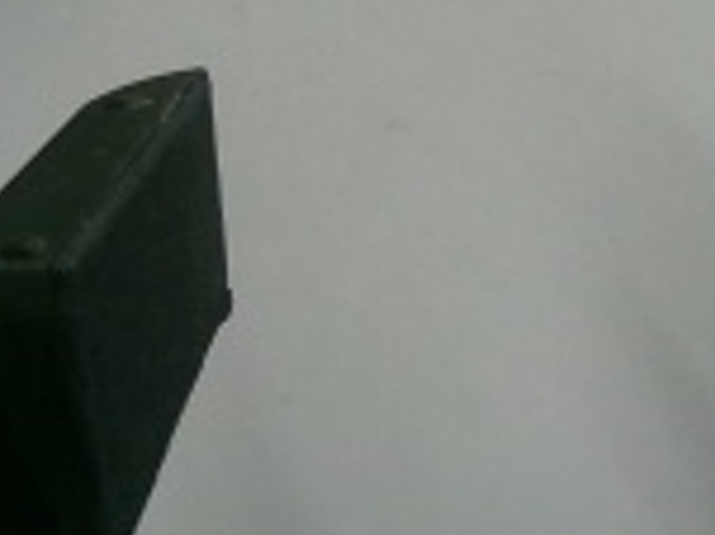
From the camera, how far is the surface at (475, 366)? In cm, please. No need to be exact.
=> ~18 cm
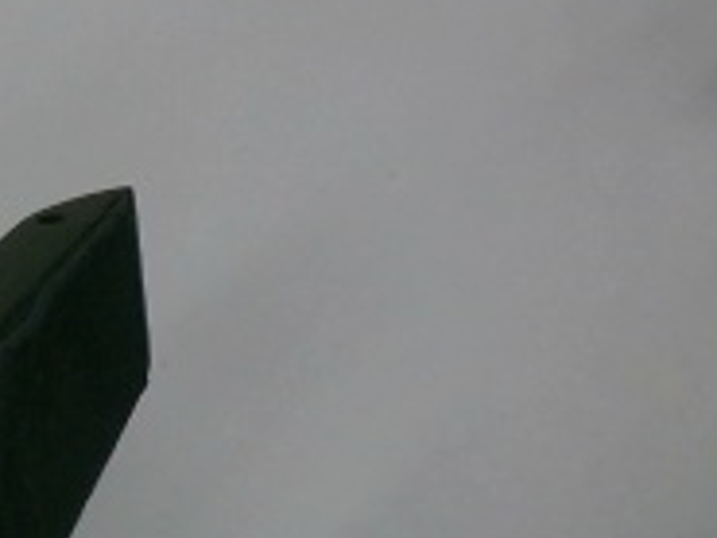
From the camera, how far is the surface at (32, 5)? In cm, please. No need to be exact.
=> ~29 cm
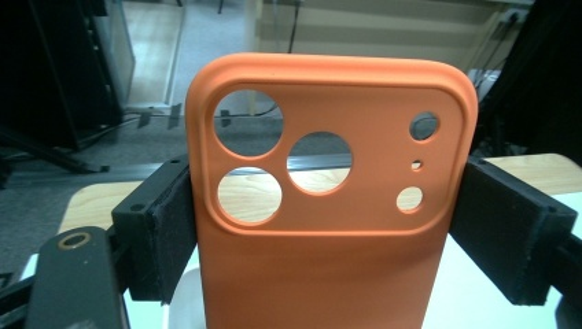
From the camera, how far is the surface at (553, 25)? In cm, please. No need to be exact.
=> ~106 cm
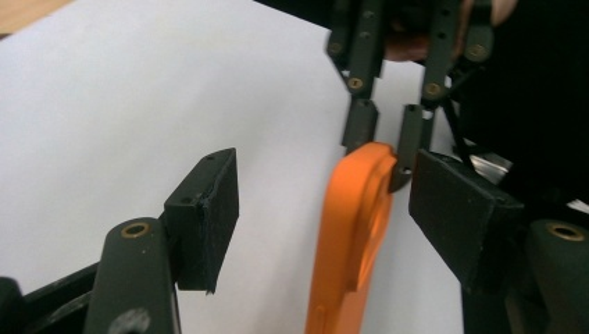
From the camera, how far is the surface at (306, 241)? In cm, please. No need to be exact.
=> ~26 cm
